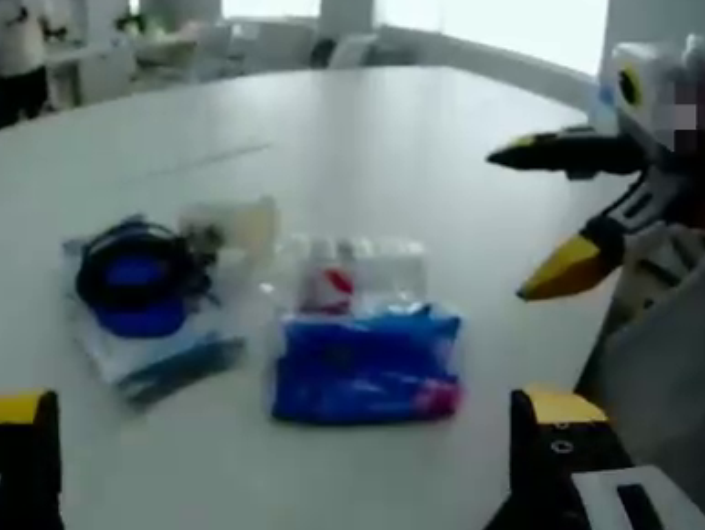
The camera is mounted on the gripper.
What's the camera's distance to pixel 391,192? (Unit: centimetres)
53.3
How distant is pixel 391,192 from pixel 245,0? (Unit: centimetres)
419.5
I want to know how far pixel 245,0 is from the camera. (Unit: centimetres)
344.0
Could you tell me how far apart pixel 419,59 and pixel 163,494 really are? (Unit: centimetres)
289.8
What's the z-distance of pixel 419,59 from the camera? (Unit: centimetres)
251.1
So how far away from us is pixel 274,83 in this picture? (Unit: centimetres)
110.4
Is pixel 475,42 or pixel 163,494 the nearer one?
pixel 163,494
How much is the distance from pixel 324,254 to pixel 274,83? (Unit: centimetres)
99.9
